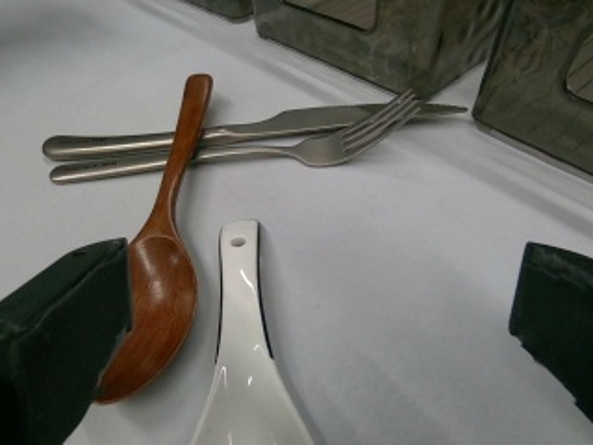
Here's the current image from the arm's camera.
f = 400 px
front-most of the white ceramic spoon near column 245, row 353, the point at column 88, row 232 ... the white ceramic spoon near column 245, row 353
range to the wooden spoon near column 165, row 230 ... 6.4 inches
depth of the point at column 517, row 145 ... 7.8 inches
